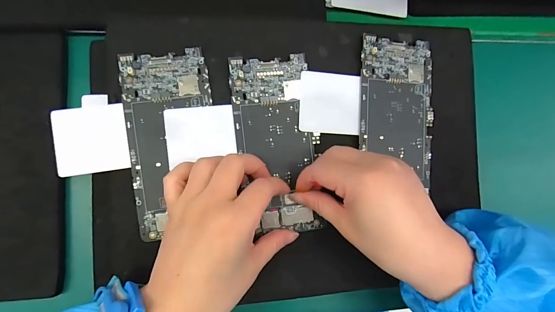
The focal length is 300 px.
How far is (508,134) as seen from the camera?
575 mm

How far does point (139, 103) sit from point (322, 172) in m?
0.162

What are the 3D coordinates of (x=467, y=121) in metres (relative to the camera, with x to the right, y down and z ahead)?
(0.189, -0.034, 0.295)

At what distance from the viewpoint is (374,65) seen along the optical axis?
0.910 feet

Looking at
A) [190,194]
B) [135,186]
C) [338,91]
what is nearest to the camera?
[190,194]

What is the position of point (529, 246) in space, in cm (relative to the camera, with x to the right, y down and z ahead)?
(17.5, 6.3, 20.6)

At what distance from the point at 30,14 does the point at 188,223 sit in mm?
255

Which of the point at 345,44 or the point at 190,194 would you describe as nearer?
the point at 190,194

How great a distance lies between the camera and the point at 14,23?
274mm

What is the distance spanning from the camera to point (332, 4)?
1.048ft

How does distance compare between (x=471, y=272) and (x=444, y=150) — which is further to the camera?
(x=444, y=150)

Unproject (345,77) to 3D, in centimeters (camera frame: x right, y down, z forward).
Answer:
(6.3, -7.3, 27.5)

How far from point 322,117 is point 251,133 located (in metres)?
0.066

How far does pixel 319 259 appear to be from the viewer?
0.273 m

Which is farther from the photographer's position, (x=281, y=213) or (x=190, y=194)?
(x=281, y=213)

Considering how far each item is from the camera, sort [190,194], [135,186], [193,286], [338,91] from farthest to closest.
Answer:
[338,91]
[135,186]
[190,194]
[193,286]

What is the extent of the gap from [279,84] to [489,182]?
0.605 metres

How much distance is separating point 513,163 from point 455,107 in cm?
41.0

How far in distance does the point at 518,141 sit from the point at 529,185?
0.085 meters

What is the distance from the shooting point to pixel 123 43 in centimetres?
25.1

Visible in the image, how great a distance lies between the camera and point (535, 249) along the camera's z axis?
206 mm

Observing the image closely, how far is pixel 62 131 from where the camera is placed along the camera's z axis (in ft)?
0.812

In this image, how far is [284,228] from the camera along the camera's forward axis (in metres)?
0.261
